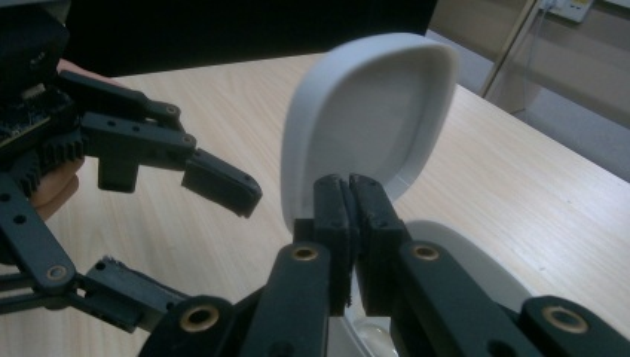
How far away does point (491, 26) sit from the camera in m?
1.558

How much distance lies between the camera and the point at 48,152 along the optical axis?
0.131 meters

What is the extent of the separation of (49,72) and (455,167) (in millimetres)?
354

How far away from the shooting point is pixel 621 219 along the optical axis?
337mm

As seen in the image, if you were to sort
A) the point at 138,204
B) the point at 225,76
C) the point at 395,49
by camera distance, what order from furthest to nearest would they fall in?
the point at 225,76
the point at 138,204
the point at 395,49

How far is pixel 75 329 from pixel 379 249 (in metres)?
0.207

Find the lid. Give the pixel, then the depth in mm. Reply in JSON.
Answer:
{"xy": [372, 112], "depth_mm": 109}

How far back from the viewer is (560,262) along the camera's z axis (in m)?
0.280

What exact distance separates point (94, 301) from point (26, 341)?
5.08 inches

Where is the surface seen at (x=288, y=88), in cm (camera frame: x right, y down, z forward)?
(-3.4, -12.0, 43.4)

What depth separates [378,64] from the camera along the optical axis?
9.2 centimetres

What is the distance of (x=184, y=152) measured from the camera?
15.5cm

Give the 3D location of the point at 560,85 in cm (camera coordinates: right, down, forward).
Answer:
(112.3, -42.2, 145.9)

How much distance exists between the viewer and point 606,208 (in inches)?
13.64

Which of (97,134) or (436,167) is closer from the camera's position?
(97,134)

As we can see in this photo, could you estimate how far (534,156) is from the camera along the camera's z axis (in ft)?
1.322

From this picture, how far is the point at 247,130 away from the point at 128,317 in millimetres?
265

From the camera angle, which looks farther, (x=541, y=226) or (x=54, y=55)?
(x=541, y=226)
